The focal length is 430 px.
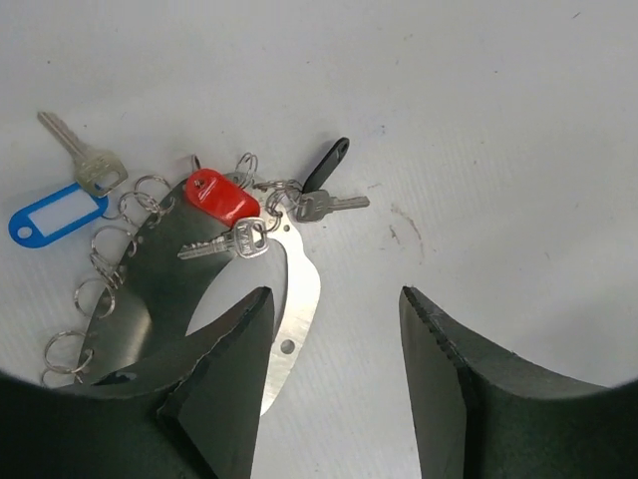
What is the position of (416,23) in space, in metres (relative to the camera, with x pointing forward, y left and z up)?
(0.299, -0.068, 0.151)

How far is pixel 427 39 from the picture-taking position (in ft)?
0.990

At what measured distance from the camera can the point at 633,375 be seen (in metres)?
0.368

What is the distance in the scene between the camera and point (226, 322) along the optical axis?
0.107m

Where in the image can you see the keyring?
(299, 299)

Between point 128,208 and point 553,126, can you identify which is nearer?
point 128,208

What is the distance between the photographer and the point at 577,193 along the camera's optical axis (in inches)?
13.51

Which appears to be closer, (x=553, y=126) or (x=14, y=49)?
(x=14, y=49)

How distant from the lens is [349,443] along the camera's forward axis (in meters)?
0.296

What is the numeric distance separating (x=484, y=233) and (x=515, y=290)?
0.054m

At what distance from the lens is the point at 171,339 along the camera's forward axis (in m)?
0.260

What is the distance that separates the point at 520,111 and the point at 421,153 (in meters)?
0.095

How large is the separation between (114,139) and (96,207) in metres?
0.040

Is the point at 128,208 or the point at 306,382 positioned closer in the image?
the point at 128,208

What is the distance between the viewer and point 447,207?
0.310 m

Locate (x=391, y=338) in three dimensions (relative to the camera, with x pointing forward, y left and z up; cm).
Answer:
(30.1, -5.1, -7.0)

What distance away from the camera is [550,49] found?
0.331 metres
